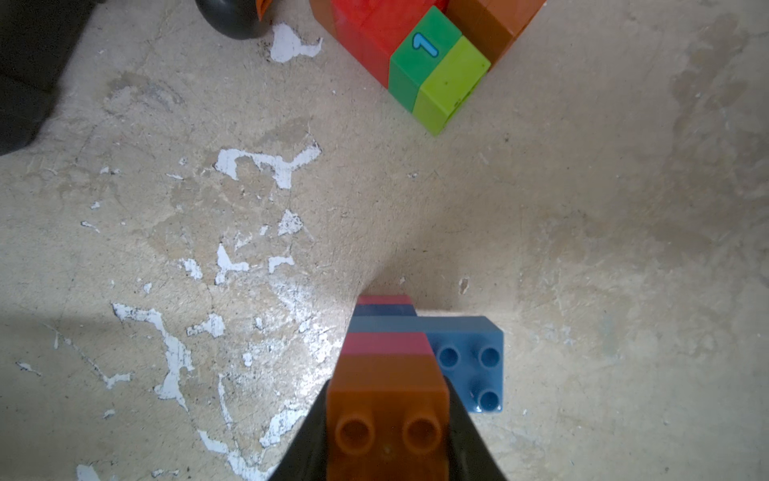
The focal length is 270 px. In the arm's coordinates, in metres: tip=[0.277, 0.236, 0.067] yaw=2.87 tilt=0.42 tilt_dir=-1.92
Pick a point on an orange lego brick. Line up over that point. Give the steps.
Orange lego brick: pixel (388, 391)
Going straight down, the gripper lands at: (384, 393)
Gap right in the picture ≈ 0.000 m
Gap up in the picture ≈ 0.015 m
Picture right, in the arm's axes = (cos(yaw), sin(yaw)) = (cos(2.87), sin(2.87)) = (-0.963, 0.268)
Picture up, in the arm's axes = (-sin(yaw), cos(yaw)) = (-0.268, -0.963)
Move = gap right × picture right + gap up × picture up = 0.000 × (-0.963, 0.268) + 0.015 × (-0.268, -0.963) = (-0.004, -0.014) m
Target = tip + move = (0.277, 0.236) + (-0.004, -0.014) = (0.273, 0.222) m
Distance to move = √((-0.004)² + (-0.014)²) = 0.015 m
Already lined up (within 0.02 m)? 0.015 < 0.02, so yes
